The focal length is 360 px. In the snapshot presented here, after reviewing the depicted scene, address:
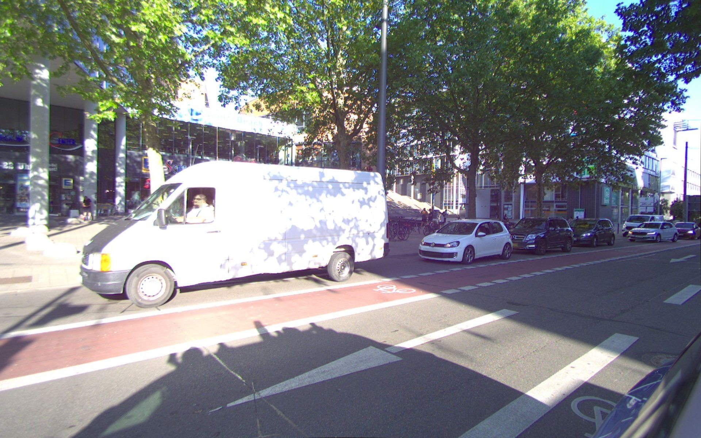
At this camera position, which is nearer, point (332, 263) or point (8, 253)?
point (332, 263)

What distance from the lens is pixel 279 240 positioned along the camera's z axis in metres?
7.37

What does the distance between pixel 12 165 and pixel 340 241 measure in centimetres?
3196

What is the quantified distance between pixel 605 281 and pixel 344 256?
613cm

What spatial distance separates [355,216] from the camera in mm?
8634

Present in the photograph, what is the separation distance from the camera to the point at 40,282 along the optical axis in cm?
737

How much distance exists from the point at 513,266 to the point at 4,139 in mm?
36588

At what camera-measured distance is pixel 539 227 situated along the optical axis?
15.8 metres

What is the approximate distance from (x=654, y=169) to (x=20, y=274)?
9069 cm

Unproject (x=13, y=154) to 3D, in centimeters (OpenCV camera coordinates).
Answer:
(-2526, -440, 2752)

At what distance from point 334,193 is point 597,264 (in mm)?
9152

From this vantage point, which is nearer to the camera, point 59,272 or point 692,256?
point 59,272

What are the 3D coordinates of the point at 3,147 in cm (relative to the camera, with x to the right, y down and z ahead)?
(-2830, -535, 2996)

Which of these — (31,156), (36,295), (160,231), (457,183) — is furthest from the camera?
(457,183)

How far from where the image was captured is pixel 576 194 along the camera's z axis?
5394 cm

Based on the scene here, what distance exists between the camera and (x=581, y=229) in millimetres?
20735

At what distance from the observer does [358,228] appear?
871 centimetres

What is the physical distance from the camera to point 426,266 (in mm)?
10867

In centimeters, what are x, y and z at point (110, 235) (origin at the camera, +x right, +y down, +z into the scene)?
(-373, 31, 574)

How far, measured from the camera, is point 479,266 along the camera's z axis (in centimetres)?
1098

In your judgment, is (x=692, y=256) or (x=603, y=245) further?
(x=603, y=245)

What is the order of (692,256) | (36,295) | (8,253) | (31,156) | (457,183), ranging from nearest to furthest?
(36,295)
(8,253)
(692,256)
(31,156)
(457,183)

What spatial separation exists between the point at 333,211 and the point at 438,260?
543 cm
